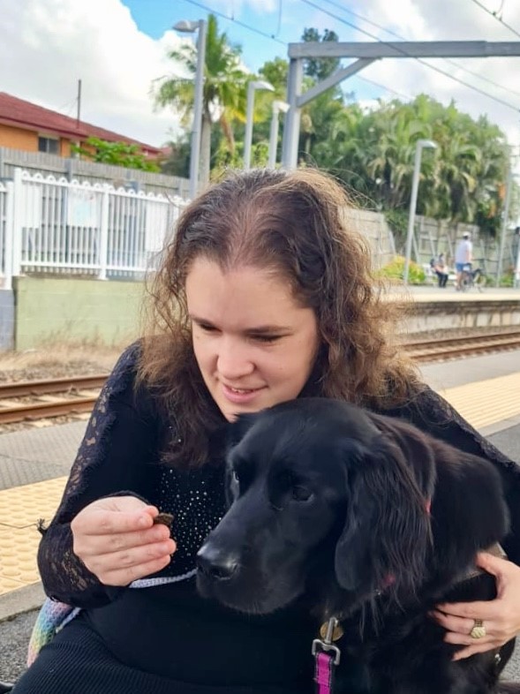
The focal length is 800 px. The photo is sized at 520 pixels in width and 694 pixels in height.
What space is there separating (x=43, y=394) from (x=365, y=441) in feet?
22.2

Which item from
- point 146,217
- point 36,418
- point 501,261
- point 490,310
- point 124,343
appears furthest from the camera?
point 501,261

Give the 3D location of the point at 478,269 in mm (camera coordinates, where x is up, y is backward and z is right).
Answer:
(3184, -32844, 8988)

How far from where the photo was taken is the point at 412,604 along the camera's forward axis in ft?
5.32

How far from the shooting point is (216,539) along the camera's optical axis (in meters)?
1.43

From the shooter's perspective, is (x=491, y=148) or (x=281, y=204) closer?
(x=281, y=204)

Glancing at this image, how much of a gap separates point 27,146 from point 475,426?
1276 inches

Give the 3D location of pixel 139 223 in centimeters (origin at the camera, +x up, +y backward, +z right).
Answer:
(206, -1331, -202)

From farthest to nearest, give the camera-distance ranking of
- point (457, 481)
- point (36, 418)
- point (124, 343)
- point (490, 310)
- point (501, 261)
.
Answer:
point (501, 261)
point (490, 310)
point (124, 343)
point (36, 418)
point (457, 481)

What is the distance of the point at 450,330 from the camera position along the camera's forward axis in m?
17.1

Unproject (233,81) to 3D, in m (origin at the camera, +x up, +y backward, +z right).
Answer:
(11.74, -35.25, -1.17)

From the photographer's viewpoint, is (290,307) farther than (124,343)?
No

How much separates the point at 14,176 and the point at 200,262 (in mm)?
10350

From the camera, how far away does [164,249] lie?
2.04m

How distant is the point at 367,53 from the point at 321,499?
1217cm

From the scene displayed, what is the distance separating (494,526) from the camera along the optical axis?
5.63 feet

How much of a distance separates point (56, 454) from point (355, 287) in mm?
4281

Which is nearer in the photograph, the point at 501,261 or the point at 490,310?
the point at 490,310

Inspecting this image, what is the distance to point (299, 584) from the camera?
4.98 ft

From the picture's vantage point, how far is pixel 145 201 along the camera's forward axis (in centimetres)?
1329

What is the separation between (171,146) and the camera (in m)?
45.6

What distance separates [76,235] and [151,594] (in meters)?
11.2

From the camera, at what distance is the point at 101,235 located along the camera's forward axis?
12.6 meters
